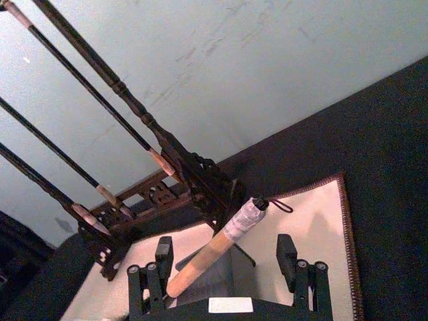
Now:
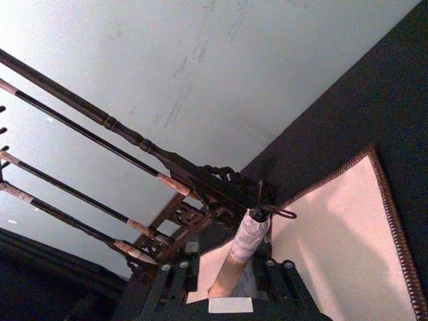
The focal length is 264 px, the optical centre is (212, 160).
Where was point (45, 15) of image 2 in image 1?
out of view
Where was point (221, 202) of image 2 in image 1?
[201, 189]
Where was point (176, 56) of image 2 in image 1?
[187, 43]
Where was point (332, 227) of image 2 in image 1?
[296, 230]
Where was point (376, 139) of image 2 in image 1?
[345, 168]
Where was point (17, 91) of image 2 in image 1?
[31, 26]
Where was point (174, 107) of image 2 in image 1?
[167, 89]
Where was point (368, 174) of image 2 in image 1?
[334, 195]
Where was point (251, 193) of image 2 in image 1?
[225, 188]
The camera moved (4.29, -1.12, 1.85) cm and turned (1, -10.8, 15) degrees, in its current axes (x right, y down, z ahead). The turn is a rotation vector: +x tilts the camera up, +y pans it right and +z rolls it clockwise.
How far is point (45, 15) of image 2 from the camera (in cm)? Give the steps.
Match in image 1: out of view, so can't triangulate
Depth ≈ 37.2 cm
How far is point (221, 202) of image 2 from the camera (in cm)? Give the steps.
Match in image 1: (201, 189)
Lens distortion: small
With the camera's turn undone = (201, 189) rotated by (-1, 10.8, -15) degrees = (259, 189)
Parallax in x = 259 - 221 = 38 px
Pixels from centre = 259 - 212 = 47 px
Depth = (focal length * move right - pixels from centre * move ahead) / parallax = (264 * 4.29 - 47 * 1.85) / 38 = (1132.56 - 86.95) / 38 = 1045.61 / 38 = 27.5 cm
